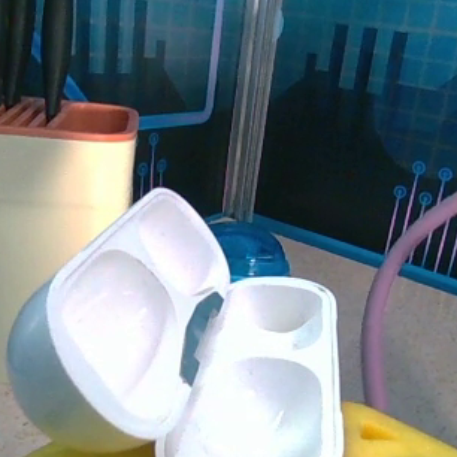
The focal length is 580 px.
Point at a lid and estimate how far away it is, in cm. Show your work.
Position in the image: (127, 335)
Endpoints: (65, 265), (188, 396)
Apparent size = √((188 - 65)² + (396 - 265)²) = 180 px
Physical size ≈ 2.2 cm
Depth = focal length · physical size / apparent size = 580 · 2.2 / 180 = 7.1 cm
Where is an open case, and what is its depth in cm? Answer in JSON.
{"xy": [254, 417], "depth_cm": 7.1}
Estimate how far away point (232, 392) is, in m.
0.074
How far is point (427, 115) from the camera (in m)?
0.768
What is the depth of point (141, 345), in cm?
7.3
